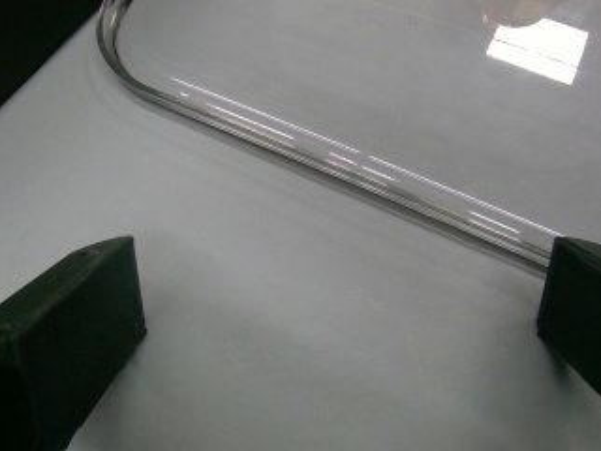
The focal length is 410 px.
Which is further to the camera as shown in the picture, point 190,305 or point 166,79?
point 166,79

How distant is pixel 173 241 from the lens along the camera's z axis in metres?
0.151

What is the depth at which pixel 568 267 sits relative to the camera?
91 mm

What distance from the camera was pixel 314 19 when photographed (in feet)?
0.626

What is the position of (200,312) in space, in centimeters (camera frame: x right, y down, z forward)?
(-3.4, 3.0, 14.0)

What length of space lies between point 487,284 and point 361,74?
101 millimetres

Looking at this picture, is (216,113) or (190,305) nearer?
(190,305)

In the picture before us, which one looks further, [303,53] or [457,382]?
[303,53]

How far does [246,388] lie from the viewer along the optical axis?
0.130 m

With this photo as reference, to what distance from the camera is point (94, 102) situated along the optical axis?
178 millimetres

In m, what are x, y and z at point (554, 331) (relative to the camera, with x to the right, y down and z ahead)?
(0.063, 0.026, 0.100)

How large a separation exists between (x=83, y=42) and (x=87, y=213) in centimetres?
9.0

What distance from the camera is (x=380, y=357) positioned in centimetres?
13.2

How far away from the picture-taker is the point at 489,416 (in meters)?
0.125

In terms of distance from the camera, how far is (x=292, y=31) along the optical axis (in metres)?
0.189

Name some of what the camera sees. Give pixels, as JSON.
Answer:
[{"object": "clear lid", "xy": [397, 85]}]

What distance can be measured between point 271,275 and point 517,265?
0.284 ft

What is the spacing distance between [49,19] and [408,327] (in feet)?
0.646
